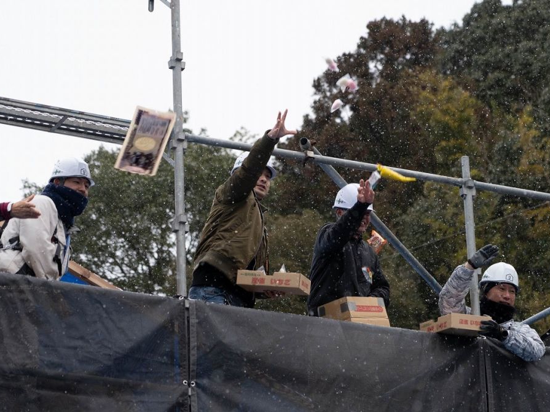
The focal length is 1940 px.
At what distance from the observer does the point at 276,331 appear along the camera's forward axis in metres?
9.41

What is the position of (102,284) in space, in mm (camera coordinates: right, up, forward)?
(-2005, -914, 22484)

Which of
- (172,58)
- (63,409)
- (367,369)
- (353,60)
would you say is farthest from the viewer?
(353,60)

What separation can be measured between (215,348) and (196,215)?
43060 millimetres

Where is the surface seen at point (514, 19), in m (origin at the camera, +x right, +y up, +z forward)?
(6.99, 5.46, 56.79)

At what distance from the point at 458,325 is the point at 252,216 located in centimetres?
141

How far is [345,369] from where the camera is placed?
9.75 metres

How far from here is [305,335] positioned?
959 cm

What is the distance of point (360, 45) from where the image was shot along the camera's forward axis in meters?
60.5

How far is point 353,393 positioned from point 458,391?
1.04 metres

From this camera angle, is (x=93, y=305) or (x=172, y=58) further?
(x=172, y=58)

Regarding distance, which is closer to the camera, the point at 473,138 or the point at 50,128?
the point at 50,128

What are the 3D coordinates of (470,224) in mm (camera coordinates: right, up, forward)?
(1420, -134, 14108)

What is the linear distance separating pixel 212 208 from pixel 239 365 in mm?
2444

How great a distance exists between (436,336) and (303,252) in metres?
34.4

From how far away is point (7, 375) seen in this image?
314 inches

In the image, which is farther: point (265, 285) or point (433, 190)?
point (433, 190)

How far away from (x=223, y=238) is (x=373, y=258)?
5.28 ft

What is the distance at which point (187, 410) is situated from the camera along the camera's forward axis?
28.6ft

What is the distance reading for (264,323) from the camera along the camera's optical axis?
30.7ft

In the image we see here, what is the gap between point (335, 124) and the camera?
56514 millimetres

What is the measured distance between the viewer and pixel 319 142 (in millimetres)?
55879

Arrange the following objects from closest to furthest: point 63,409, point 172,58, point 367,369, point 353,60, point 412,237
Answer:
point 63,409 < point 367,369 < point 172,58 < point 412,237 < point 353,60
